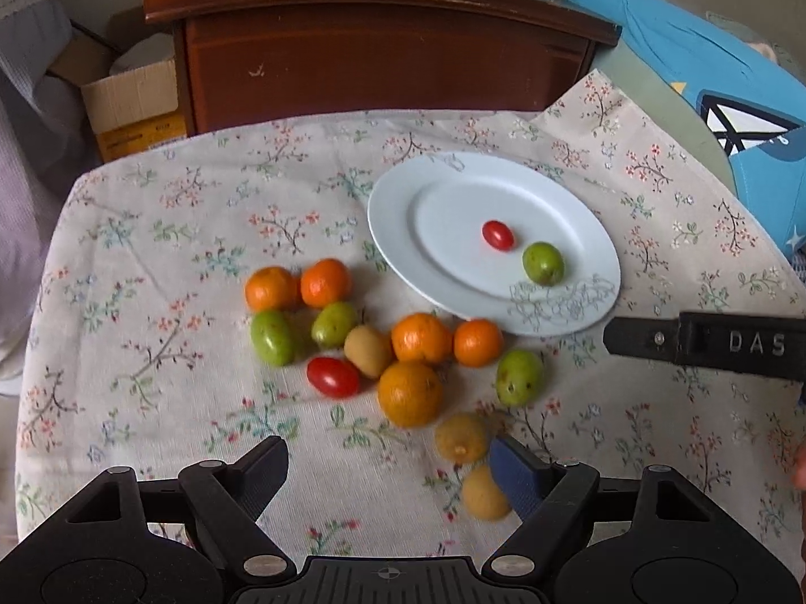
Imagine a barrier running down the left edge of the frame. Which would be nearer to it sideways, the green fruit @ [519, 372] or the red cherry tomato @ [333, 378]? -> the red cherry tomato
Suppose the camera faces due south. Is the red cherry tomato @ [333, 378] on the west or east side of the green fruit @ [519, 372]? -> east
